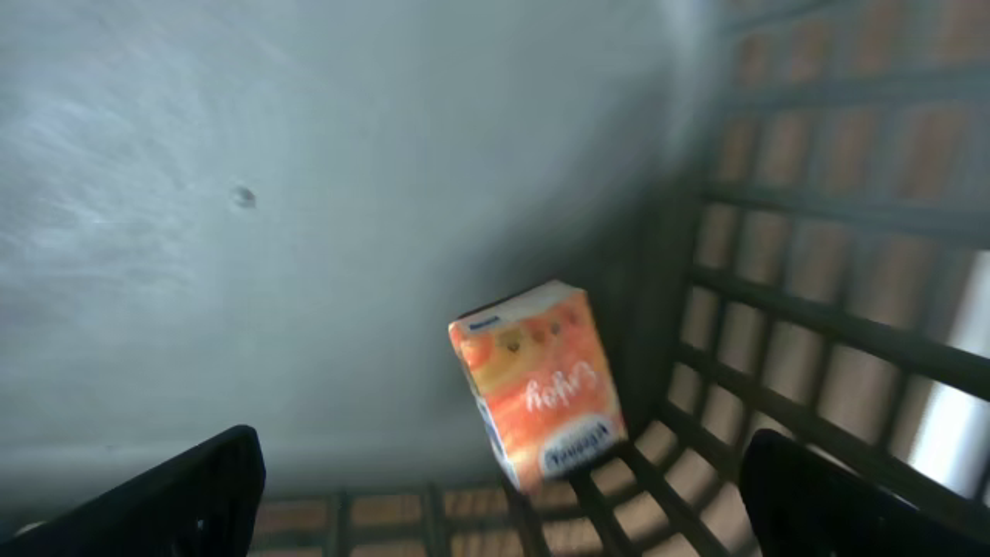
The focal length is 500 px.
gripper approach distance the small orange-and-white carton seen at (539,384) ... 8 cm.
